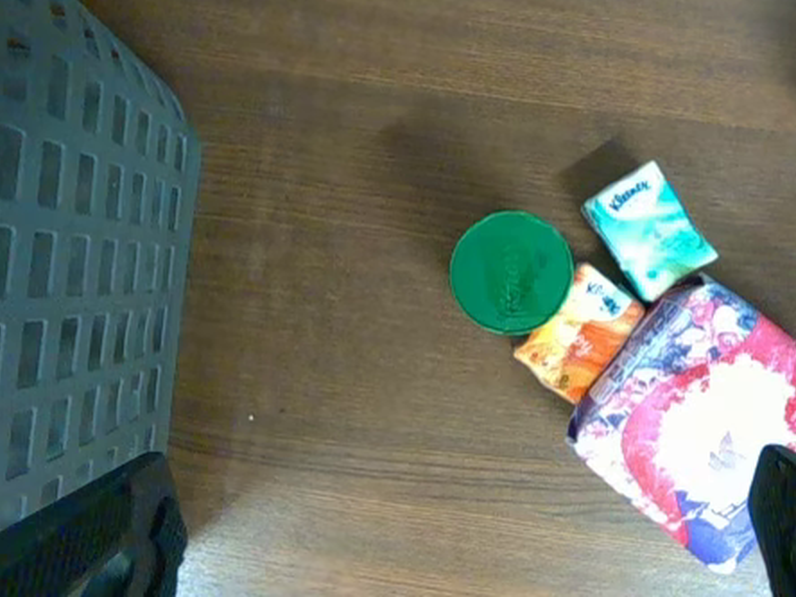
Query: Does a rightward nudge carry the grey basket at (45, 146) toward the centre or away from the centre of the image?
Result: toward the centre
Query: Which image half, left or right, should the arm drop a lid in so it is on the other side from the teal packet at (635, 214)?
Result: left
Query: Starting at the teal packet at (635, 214) in the picture, which horizontal direction leads away from the green lid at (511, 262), left or right?
Result: right
